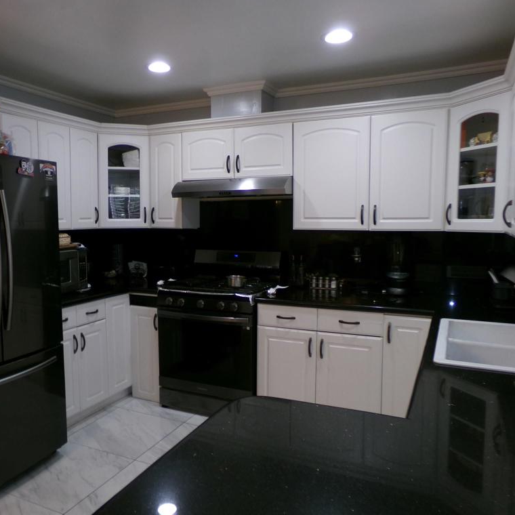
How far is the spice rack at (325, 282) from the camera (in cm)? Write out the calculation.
Opposite edges: (308, 281), (338, 283)
True size ≈ 23.0 cm
Size in the image = √((338 - 308)² + (283 - 281)²) = 30 px
Focal length ≈ 480 px
Distance = focal length × true size / size in the image = 480 × 23.0 / 30 = 368.0 cm
